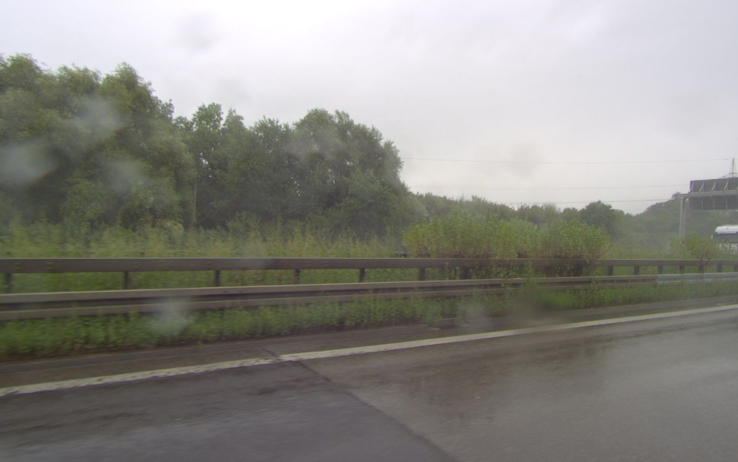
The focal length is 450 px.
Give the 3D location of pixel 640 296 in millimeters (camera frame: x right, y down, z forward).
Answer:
(7344, 1701, 12656)

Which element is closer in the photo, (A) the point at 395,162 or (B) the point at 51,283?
(B) the point at 51,283

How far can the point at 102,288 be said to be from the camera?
5731 mm

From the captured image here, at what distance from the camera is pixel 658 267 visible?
13.9 m

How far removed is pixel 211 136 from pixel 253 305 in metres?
48.6

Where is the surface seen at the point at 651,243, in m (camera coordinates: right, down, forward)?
(10.24, 0.43, 17.04)

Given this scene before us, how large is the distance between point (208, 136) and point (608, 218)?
6513 cm

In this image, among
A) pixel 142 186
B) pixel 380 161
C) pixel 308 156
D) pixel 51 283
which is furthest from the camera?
pixel 380 161

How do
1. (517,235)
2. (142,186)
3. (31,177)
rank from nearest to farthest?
(517,235) → (142,186) → (31,177)

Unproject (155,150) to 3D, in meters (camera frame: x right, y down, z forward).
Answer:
(-15.51, -5.65, 32.12)

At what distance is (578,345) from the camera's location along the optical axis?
437 inches

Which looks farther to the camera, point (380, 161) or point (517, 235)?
point (380, 161)

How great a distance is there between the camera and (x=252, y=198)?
124ft

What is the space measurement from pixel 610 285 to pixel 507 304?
3725mm

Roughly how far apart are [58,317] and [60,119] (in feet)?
90.5

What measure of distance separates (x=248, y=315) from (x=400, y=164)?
4146cm

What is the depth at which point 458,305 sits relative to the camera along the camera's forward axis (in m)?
8.94

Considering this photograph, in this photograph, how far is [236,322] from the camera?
256 inches

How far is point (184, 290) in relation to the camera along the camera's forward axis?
6.32 meters

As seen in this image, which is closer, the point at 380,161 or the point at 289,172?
the point at 289,172

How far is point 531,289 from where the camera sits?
9.91 metres

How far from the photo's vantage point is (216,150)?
47418 mm

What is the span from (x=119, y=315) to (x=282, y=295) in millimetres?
2313
